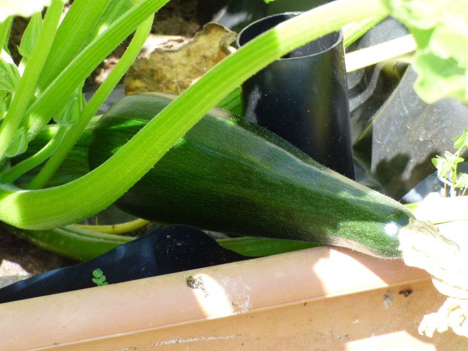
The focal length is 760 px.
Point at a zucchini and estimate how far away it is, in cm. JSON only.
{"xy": [247, 184], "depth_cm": 46.7}
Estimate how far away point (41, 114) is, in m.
0.47
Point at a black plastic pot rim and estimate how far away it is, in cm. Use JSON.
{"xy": [287, 14], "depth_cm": 52.2}
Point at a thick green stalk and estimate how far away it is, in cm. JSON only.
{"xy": [93, 105], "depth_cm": 49.4}
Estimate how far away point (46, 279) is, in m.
0.49
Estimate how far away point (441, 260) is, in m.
0.42
